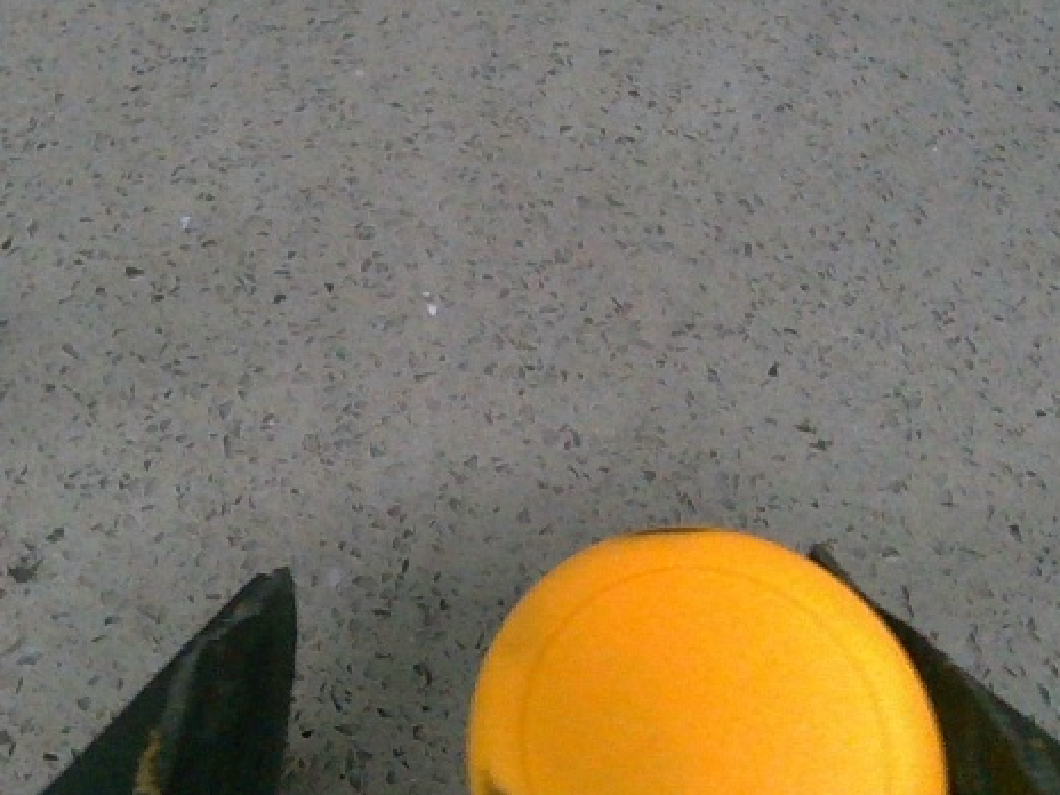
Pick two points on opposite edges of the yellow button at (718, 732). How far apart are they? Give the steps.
Physical span: about 3.7 cm
Opposite edges: (469, 732), (937, 732)
Span in the image = 937 - 469 = 468 px
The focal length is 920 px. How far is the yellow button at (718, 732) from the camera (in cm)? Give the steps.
Depth = focal length * physical span / span in the image = 920 * 3.7 / 468 = 7.3 cm
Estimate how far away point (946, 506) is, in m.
0.171
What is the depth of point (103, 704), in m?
0.139
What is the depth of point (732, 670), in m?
0.072
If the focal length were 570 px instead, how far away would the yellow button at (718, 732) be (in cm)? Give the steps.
Depth = focal length * physical span / span in the image = 570 * 3.7 / 468 = 4.5 cm
